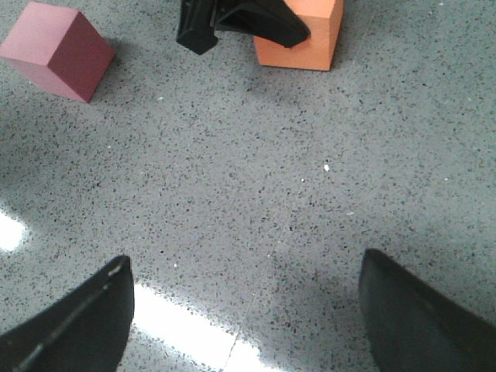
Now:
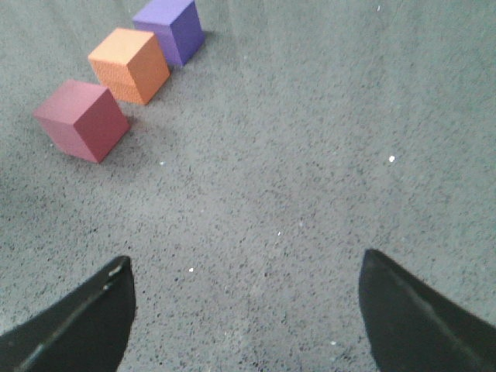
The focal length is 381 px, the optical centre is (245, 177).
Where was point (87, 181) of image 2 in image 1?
[79, 126]
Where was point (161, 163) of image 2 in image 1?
[159, 99]
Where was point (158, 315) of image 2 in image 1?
[180, 277]
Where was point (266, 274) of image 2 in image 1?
[291, 228]
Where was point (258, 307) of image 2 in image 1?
[285, 264]
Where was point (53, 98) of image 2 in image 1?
[17, 28]
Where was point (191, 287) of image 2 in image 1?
[211, 245]
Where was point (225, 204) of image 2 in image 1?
[238, 146]
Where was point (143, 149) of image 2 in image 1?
[135, 81]
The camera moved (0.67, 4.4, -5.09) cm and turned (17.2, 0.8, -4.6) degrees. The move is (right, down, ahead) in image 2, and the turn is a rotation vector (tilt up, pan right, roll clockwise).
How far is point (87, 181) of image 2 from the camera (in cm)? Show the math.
In image 1: (79, 126)
Lens distortion: small
With the camera's turn undone = (79, 126) rotated by (-17.2, -0.8, 4.6) degrees = (73, 228)
Disparity in y = 228 - 181 = 47 px
Pixels from centre = 228 - 177 = 51 px
Depth = (focal length × move down - pixels from centre × move ahead) / disparity = (381 × 4.4 - 51 × (-5.09)) / 47 = (1676.4 - (-259.59)) / 47 = 1935.99 / 47 = 41.2 cm
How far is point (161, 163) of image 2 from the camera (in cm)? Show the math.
In image 1: (159, 99)
Lens distortion: small
With the camera's turn undone = (159, 99) rotated by (-17.2, -0.8, 4.6) degrees = (157, 208)
Disparity in y = 208 - 163 = 45 px
Pixels from centre = 208 - 177 = 31 px
Depth = (focal length × move down - pixels from centre × move ahead) / disparity = (381 × 4.4 - 31 × (-5.09)) / 45 = (1676.4 - (-157.79)) / 45 = 1834.19 / 45 = 40.8 cm
